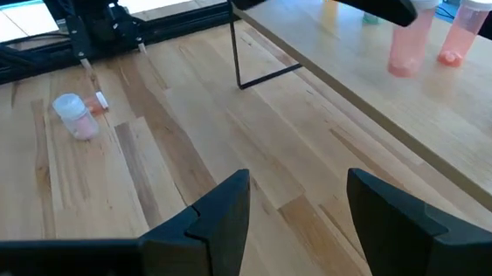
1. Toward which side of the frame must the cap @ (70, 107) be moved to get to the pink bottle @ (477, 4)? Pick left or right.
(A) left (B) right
B
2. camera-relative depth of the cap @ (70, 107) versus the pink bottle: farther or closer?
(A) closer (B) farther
B
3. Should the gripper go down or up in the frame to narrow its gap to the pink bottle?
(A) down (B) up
B
